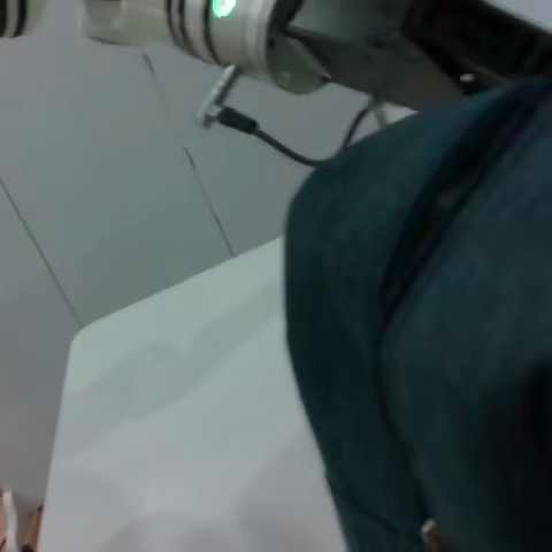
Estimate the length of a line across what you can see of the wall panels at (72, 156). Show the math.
True size ≈ 31.7 cm
Endpoints: (8, 189), (162, 112)
Apparent size = sqrt((162 - 8)^2 + (189 - 112)^2) = 172 px
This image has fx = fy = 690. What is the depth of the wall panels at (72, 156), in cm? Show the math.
Depth = focal length * true size / apparent size = 690 * 31.7 / 172 = 127.2 cm
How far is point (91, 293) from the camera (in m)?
1.388
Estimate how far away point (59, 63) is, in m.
1.190
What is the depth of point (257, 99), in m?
1.235
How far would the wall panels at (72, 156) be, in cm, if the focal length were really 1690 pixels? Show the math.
Depth = focal length * true size / apparent size = 1690 * 31.7 / 172 = 311.5 cm
